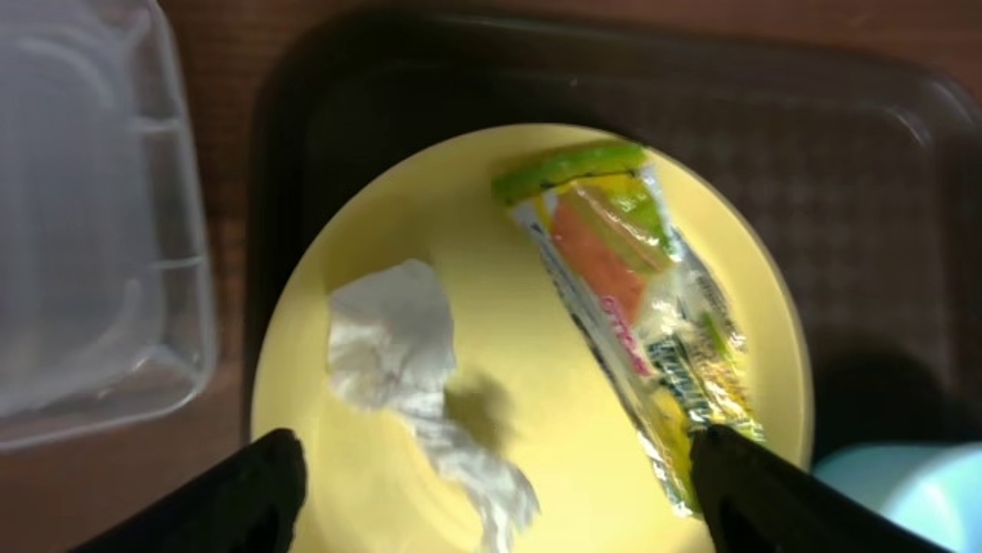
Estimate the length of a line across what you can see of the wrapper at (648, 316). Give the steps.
Actual size: about 5.0 cm
Endpoints: (593, 348), (713, 279)
Size in the image = sqrt((713 - 593)^2 + (348 - 279)^2) = 138 px
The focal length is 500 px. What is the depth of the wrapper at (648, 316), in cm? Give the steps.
Depth = focal length * actual size / size in the image = 500 * 5.0 / 138 = 18.1 cm
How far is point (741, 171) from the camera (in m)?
0.205
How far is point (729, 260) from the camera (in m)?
0.180
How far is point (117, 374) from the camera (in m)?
0.152
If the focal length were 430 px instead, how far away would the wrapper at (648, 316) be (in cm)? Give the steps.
Depth = focal length * actual size / size in the image = 430 * 5.0 / 138 = 15.6 cm
